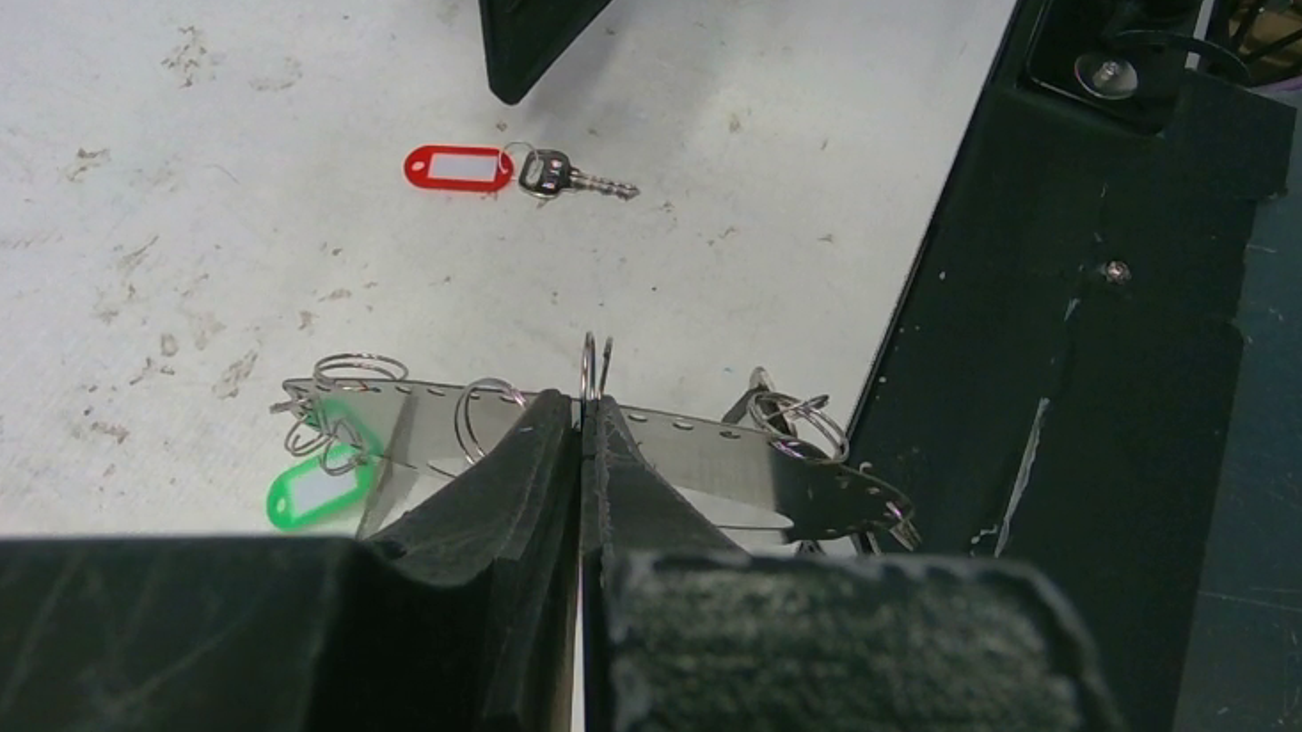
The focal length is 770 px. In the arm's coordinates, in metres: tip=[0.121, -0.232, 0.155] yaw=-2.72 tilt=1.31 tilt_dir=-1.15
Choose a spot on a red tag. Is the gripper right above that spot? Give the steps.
Red tag: pixel (446, 167)
Where the gripper would land: (580, 531)
Error right in the image ≈ -0.066 m
Error up in the image ≈ 0.159 m
Image right, in the arm's axes = (cos(yaw), sin(yaw)) = (cos(-2.72), sin(-2.72)) = (-0.912, -0.409)
Image up, in the arm's axes = (-sin(yaw), cos(yaw)) = (0.409, -0.912)
Move = error right · image right + error up · image up = -0.066 · (-0.912, -0.409) + 0.159 · (0.409, -0.912) = (0.125, -0.118) m
Target = tip + move = (0.121, -0.232) + (0.125, -0.118) = (0.246, -0.350) m
Length of the move = √(0.125² + (-0.118)²) = 0.172 m
Lined up (within 0.02 m)? 0.172 ≥ 0.02, so no
